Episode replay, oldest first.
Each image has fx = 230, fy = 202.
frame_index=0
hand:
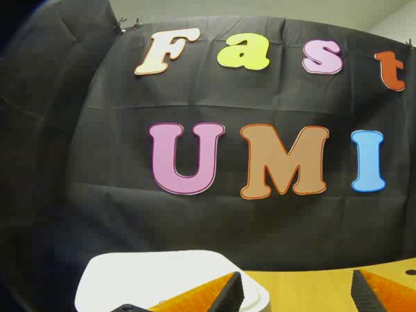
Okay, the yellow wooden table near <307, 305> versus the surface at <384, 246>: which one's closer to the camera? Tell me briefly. Should be the yellow wooden table near <307, 305>.
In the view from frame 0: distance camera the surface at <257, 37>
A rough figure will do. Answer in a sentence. The surface at <257, 37> sits about 88 cm away.
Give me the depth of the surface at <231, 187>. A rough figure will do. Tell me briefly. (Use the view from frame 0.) 78 cm from the camera.
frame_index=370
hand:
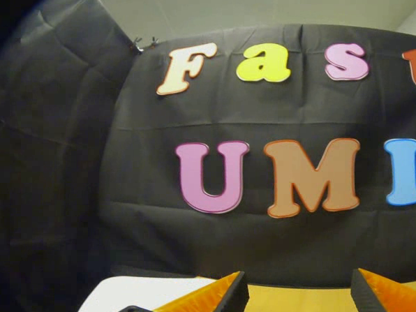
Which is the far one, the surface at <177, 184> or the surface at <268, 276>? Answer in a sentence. The farther one is the surface at <177, 184>.
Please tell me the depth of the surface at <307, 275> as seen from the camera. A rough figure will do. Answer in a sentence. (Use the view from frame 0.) The surface at <307, 275> sits about 57 cm away.
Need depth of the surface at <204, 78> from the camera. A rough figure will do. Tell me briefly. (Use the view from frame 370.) About 94 cm from the camera.
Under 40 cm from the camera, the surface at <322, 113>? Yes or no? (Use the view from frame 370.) no
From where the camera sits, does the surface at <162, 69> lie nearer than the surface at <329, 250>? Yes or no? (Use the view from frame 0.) no
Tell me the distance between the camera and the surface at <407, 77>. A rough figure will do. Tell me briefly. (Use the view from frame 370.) Maybe 54 cm.
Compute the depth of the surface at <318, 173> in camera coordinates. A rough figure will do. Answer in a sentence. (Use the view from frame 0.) The surface at <318, 173> sits about 72 cm away.
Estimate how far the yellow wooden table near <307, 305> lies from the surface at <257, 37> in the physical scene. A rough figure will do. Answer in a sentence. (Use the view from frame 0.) It comes to 117 cm.
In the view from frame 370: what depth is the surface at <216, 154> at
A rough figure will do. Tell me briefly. Depth: 82 cm.
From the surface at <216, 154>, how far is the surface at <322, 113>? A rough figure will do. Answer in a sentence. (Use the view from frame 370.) They're about 42 cm apart.
